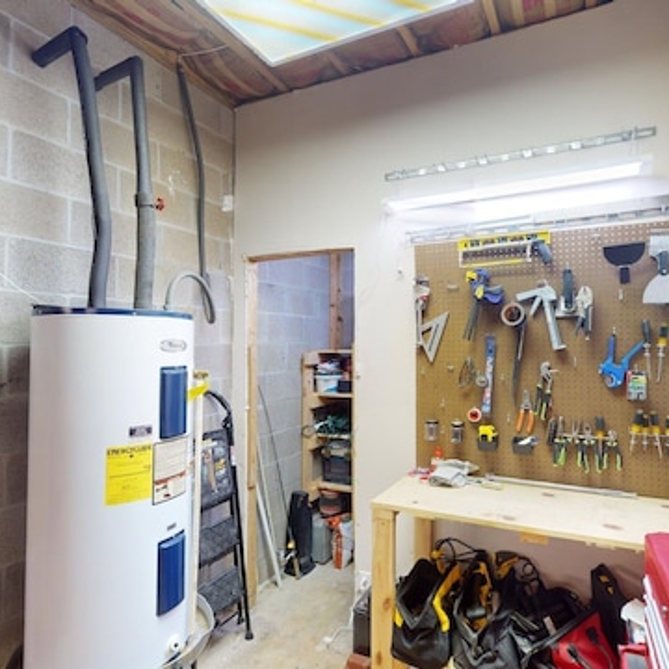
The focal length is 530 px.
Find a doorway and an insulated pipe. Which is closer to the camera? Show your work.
Doorway: pixel (279, 372), depth ≈ 298.7 cm
Insulated pipe: pixel (93, 149), depth ≈ 177.6 cm
Compare the depths: 177.6 < 298.7
Closer to the camera: insulated pipe
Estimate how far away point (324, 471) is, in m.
3.275
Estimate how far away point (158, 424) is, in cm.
153.1
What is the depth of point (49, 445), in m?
1.435
